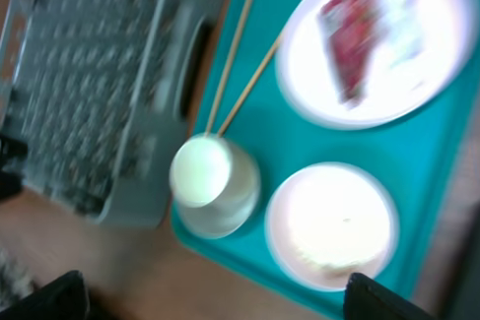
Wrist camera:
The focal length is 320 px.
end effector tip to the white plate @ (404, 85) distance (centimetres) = 32.1
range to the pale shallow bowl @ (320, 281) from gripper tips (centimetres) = 25.6
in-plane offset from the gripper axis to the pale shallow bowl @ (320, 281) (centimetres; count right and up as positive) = [10.5, -15.9]
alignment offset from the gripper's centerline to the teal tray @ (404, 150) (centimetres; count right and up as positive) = [19.1, -4.2]
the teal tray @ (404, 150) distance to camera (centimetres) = 32.0
